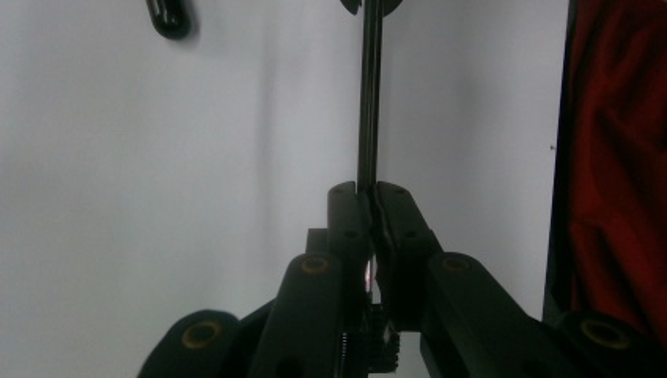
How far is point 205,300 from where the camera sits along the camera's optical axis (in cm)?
15.5

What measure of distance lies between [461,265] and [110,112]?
164 mm

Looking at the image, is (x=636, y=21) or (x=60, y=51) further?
(x=636, y=21)

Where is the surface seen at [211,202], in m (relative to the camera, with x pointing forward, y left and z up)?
(0.158, 0.057, -0.006)

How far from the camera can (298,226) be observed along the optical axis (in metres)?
0.16

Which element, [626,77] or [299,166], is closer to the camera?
[299,166]

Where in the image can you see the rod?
(367, 103)

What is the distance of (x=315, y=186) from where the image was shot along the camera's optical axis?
163 millimetres

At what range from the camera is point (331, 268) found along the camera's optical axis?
0.233 feet

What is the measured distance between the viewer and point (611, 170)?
8.63 inches

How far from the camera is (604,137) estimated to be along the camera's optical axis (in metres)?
0.23

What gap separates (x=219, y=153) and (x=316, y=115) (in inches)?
1.94

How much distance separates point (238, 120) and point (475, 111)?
0.385ft

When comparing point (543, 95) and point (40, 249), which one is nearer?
point (40, 249)

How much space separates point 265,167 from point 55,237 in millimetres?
97

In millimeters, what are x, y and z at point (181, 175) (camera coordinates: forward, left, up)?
(158, 71, 6)

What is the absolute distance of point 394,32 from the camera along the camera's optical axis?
0.559 feet

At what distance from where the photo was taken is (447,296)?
0.06m
